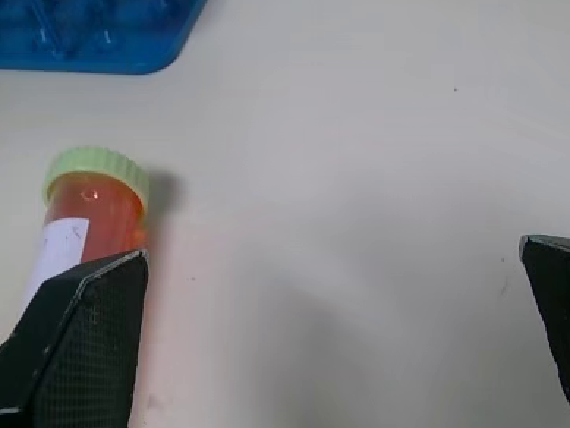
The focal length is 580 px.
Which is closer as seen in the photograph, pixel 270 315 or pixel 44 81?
pixel 270 315

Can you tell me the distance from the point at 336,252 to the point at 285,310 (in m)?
0.027

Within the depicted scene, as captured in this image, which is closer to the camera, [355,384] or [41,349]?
[41,349]

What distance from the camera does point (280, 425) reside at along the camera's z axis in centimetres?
15.5

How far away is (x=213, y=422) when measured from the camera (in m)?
0.157

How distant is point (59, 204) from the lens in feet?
0.611

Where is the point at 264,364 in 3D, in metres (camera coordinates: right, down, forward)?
(-0.006, 0.044, 0.167)

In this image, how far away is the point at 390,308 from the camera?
0.570 feet

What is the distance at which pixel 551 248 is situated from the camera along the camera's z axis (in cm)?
9.2

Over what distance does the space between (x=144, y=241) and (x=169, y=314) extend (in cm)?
3.2

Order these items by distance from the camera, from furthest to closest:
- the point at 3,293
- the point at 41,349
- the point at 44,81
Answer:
the point at 44,81 > the point at 3,293 > the point at 41,349

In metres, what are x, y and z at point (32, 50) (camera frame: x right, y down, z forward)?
(-0.117, -0.076, 0.274)

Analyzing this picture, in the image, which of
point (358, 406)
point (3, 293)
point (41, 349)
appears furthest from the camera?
point (3, 293)

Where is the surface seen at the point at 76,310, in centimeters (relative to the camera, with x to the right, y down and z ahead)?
(-2.6, 1.2, 7.1)

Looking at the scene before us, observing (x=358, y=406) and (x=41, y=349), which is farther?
(x=358, y=406)

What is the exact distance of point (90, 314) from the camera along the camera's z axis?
74 mm

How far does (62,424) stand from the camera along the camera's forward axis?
0.064m

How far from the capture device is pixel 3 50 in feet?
0.912

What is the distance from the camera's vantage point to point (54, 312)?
7.0 cm

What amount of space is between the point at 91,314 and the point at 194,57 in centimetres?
21.3

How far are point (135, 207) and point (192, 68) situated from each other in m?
0.092
